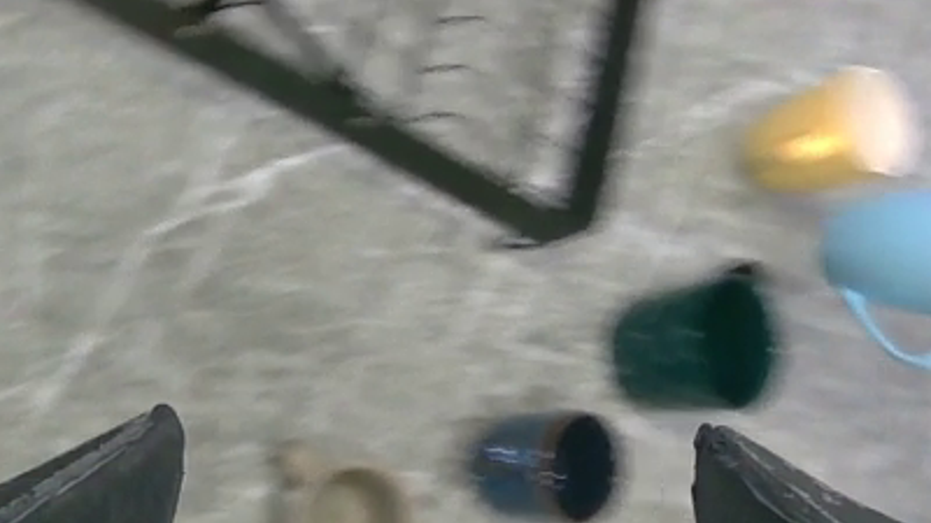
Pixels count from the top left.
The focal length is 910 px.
Q: Is the yellow cup near <850, 131> closer to the image's left edge than to its right edge?
A: No.
Q: Shove the dark teal cup near <545, 463> away from the glossy light blue mug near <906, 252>: does it go right or left in this picture?
A: Left.
Q: Is a rightward move in the image the correct choice for getting from the dark teal cup near <545, 463> to the glossy light blue mug?
A: Yes.
